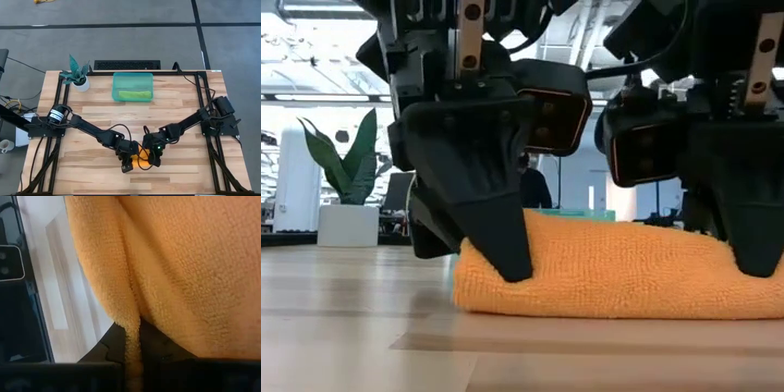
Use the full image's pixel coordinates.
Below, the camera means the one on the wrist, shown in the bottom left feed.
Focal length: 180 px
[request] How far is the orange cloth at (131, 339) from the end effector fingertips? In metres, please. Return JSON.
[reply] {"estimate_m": 0.020}
